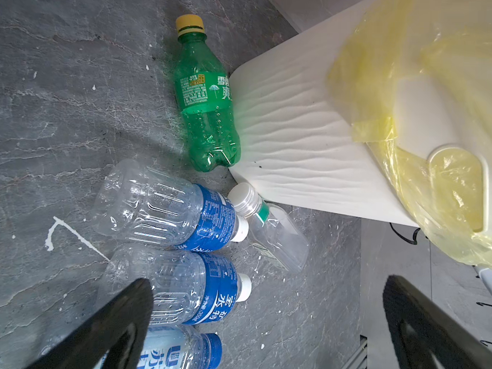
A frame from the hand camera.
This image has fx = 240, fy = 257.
If y coordinates were measured upward from the bottom edge of the photo, which of the yellow cap at (189, 23) or the green bottle at (202, 81) would have the smaller y? the green bottle
Which side of the blue label at (218, 302) do I put my fingers on to slide it farther from the gripper, right or left, in the camera view? right
Sorting by position in the frame with the lowest in the image listed first, which of the blue label at (218, 302) or the yellow cap at (189, 23) comes first? the blue label
